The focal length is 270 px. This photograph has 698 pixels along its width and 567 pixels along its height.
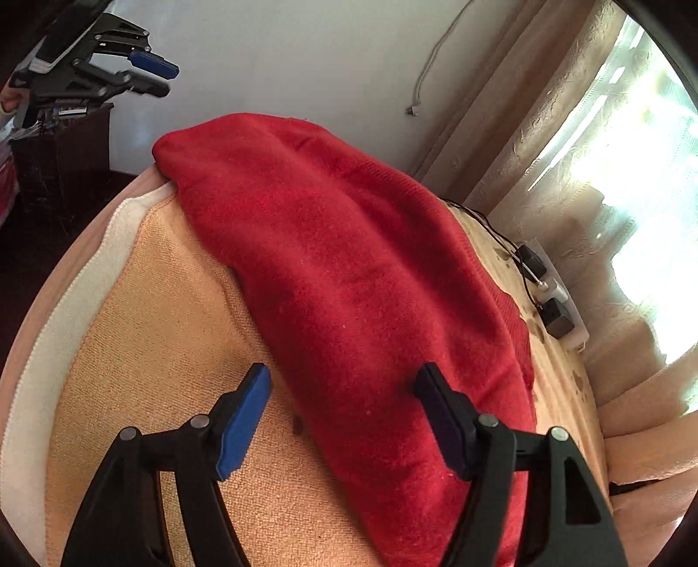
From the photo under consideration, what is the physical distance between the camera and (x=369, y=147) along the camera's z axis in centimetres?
91.4

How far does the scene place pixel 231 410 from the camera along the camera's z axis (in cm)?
7.6

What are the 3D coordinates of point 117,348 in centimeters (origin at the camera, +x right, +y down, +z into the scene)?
(-11.1, 2.5, 9.4)

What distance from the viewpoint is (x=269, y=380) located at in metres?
0.10

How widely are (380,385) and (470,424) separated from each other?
0.05 meters

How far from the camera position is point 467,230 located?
38.5cm

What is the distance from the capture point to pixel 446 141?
770 mm

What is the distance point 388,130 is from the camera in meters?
0.86

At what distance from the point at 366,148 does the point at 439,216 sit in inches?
34.81

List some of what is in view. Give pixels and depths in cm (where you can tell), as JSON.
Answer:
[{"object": "white wall", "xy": [283, 52]}, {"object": "red garment", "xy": [349, 283], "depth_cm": 14.5}, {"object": "power strip", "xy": [575, 317]}, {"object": "table", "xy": [25, 331]}, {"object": "thin cable", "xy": [424, 72]}, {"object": "orange towel", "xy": [148, 349], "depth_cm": 10.4}]

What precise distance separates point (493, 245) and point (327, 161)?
0.33 meters

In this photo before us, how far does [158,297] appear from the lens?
122 mm

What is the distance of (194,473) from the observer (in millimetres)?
50

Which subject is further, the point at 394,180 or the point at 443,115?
the point at 443,115

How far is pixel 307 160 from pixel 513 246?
0.45 meters

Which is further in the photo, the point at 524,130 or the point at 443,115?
the point at 443,115

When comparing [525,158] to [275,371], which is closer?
[275,371]

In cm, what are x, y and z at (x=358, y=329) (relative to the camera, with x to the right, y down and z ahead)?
(0.7, 1.5, 12.7)
